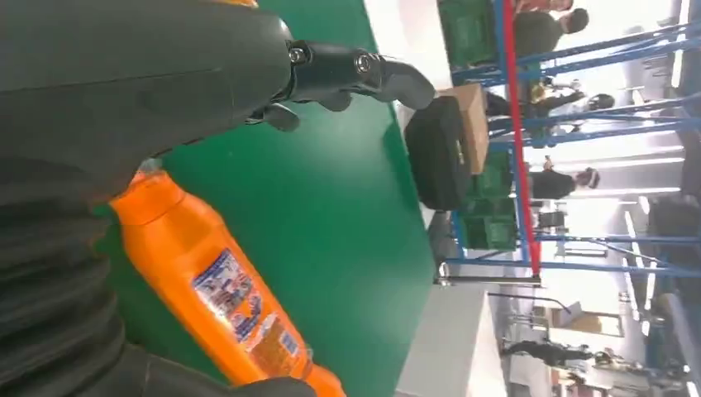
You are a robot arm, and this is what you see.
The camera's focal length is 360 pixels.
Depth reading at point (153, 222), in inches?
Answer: Around 10.9 inches.
